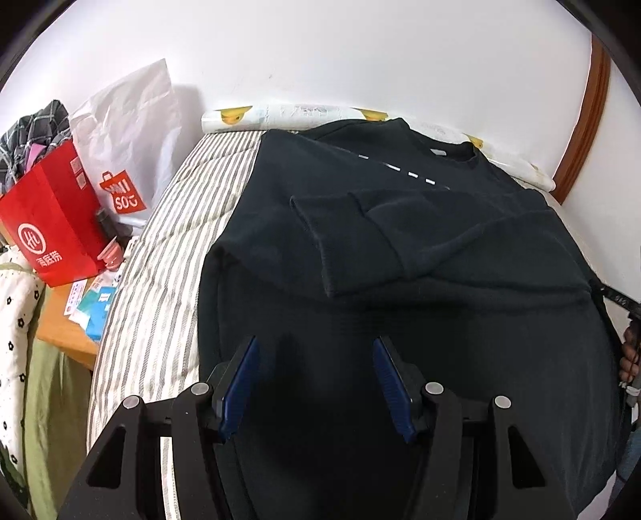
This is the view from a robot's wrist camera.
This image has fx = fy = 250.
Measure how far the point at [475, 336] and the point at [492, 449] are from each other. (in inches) about 5.2 in
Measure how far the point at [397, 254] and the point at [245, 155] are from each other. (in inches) about 9.9 in
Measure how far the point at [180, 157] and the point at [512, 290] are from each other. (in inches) about 20.0 in
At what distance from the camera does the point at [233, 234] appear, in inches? about 7.0 in
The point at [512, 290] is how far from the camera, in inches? about 7.3 in
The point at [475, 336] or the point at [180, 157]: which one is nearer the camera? the point at [475, 336]
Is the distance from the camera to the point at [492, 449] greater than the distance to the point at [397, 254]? no
